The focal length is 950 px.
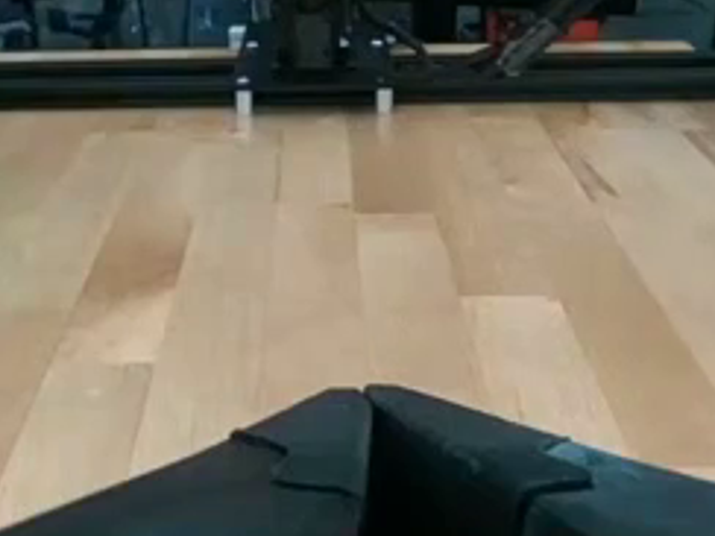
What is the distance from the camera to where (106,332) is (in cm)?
43.9

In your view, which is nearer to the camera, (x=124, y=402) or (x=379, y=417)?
(x=379, y=417)

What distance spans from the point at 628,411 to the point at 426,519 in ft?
1.114

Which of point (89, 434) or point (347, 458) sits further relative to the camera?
point (89, 434)

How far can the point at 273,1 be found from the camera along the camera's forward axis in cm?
71.0

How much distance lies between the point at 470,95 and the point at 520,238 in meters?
0.245

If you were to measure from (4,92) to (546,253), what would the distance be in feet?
1.476

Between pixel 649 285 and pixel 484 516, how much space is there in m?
0.442

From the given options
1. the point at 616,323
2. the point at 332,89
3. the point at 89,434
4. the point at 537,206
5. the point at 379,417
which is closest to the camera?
the point at 379,417

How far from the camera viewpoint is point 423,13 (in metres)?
0.989

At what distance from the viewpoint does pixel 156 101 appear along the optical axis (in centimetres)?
73.4

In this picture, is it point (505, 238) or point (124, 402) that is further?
point (505, 238)

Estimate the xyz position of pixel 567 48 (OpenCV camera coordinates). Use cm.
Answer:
(17.1, -18.2, 80.0)

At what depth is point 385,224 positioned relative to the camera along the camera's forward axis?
551mm

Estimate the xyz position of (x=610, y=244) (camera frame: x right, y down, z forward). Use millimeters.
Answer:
(137, -13, 532)

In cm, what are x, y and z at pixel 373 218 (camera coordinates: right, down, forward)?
(0.8, -2.9, 55.9)

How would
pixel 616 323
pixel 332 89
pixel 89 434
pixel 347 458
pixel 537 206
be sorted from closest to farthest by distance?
pixel 347 458 < pixel 89 434 < pixel 616 323 < pixel 537 206 < pixel 332 89

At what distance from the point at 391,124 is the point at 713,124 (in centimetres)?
23.2

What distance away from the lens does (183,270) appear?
0.497 metres

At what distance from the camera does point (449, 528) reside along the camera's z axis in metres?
0.072

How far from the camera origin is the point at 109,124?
70.0 cm

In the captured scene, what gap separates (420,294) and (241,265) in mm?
96

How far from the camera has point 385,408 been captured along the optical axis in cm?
9.7
